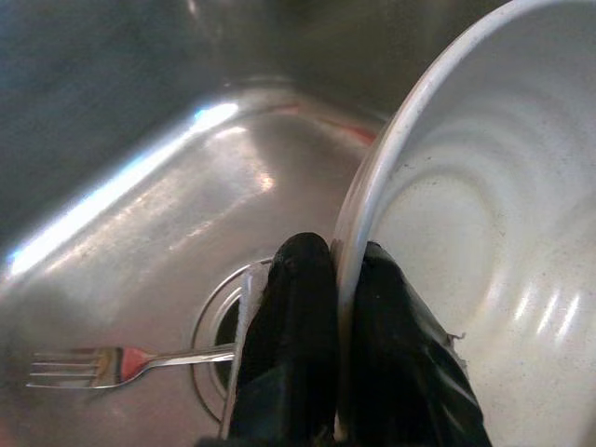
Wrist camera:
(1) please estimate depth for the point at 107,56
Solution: It's roughly 245 millimetres from the lens.
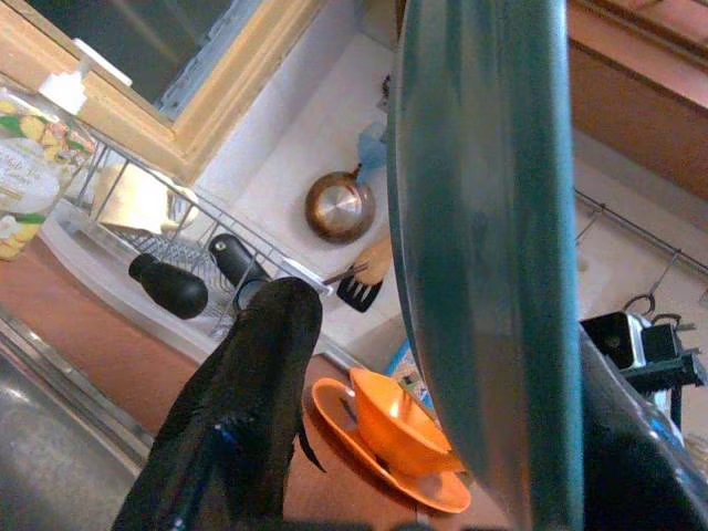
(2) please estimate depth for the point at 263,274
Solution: It's roughly 671 millimetres from the lens.
